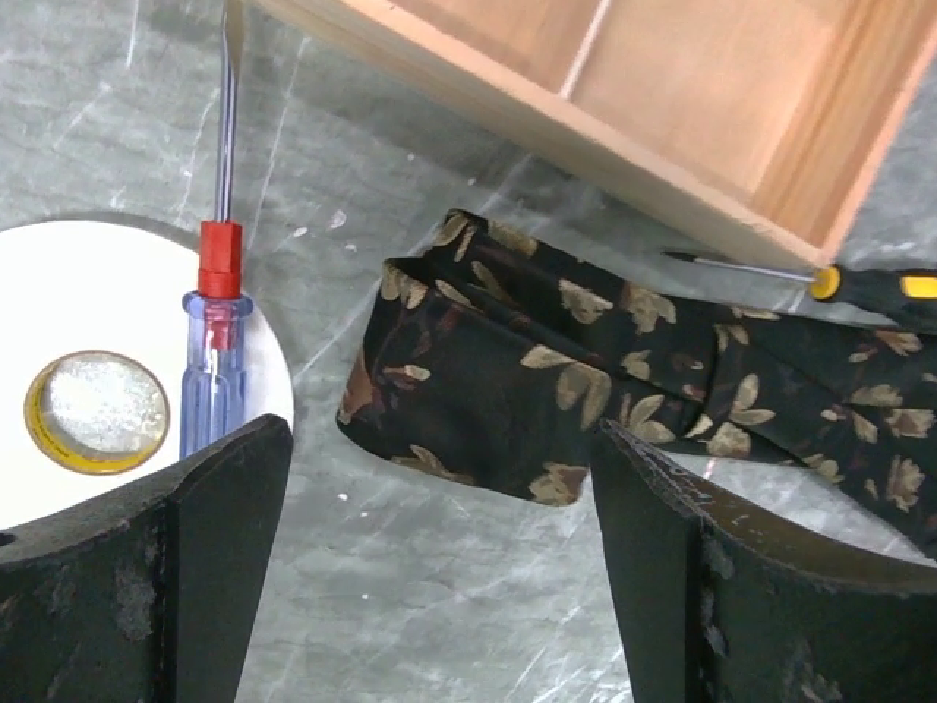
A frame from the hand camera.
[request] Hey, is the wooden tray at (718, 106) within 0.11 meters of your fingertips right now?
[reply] no
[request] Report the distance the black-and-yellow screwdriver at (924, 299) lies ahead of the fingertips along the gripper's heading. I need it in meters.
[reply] Around 0.107 meters to go.
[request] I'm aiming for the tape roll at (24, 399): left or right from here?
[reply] The tape roll at (24, 399)? left.
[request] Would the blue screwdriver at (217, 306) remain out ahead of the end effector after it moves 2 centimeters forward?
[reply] yes
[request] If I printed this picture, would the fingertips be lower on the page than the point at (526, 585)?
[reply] No.
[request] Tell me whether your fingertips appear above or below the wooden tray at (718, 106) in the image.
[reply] The fingertips appear below the wooden tray at (718, 106) in the image.
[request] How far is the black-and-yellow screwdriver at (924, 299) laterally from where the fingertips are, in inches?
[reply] Probably 7.9 inches to the right.
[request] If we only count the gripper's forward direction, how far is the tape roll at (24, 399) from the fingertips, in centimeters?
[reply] It's 2.9 centimeters.
